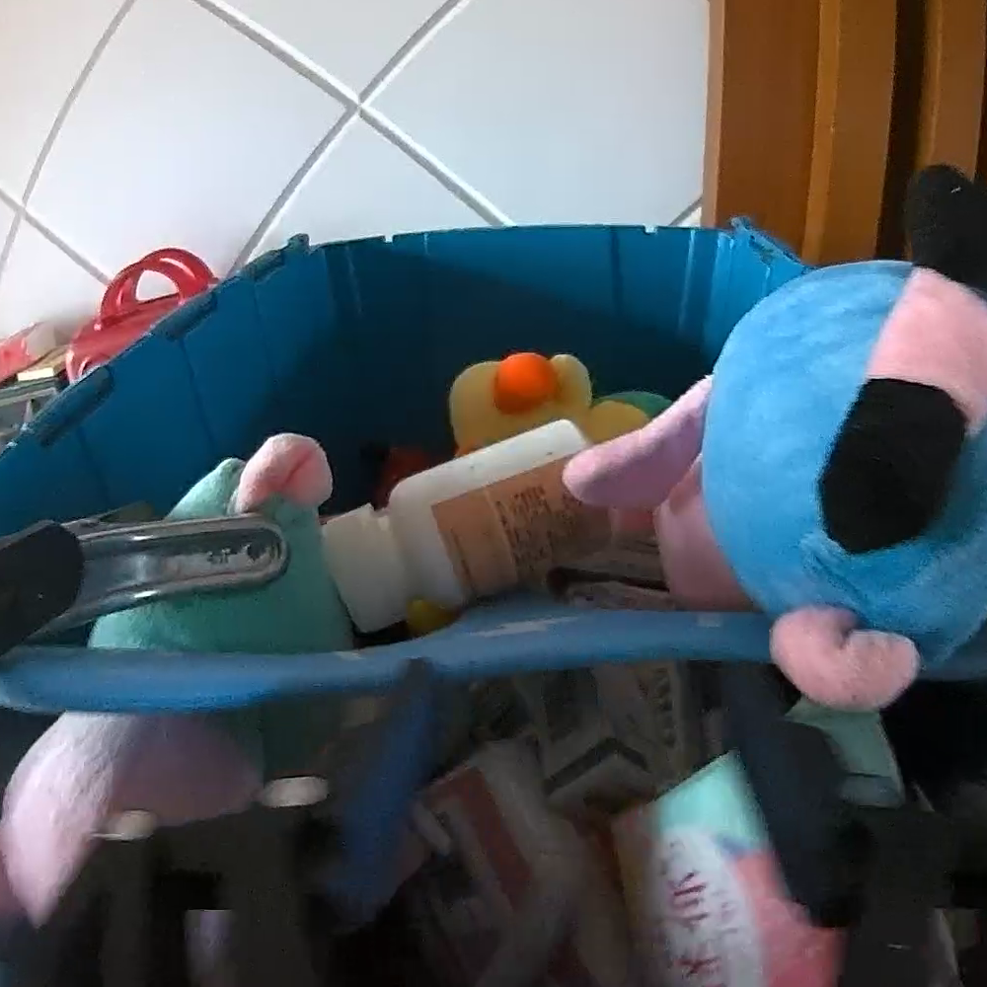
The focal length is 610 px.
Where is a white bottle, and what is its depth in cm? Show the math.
Location: (477, 526)
Edge pixels: (443, 464), (492, 595)
Apparent span = √((492 − 443)² + (595 − 464)²) = 140 px
Physical span ≈ 4.9 cm
Distance from the camera = focal length × physical span / apparent span = 610 × 4.9 / 140 = 21.4 cm
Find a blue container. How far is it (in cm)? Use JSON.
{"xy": [340, 343], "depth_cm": 52.4}
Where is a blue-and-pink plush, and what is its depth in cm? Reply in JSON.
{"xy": [877, 459], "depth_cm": 8.2}
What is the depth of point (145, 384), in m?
0.260
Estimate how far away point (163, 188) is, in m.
0.614
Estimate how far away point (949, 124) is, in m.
0.536
